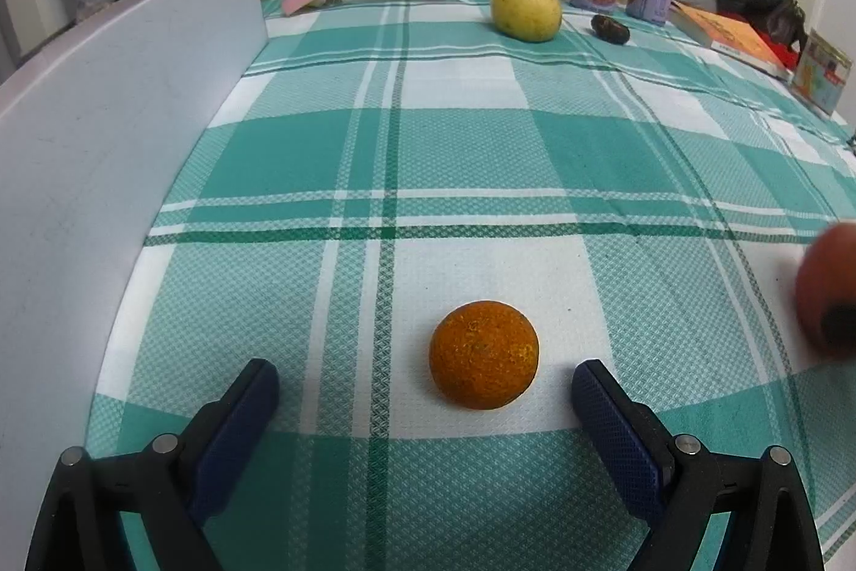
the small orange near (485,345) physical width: 3.0 cm
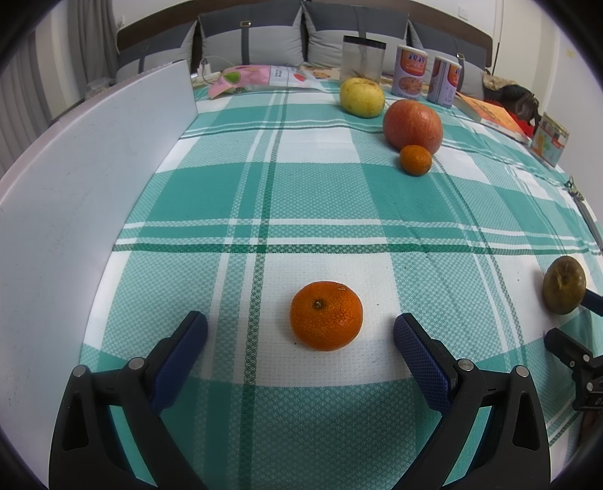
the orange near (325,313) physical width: 3.2 cm
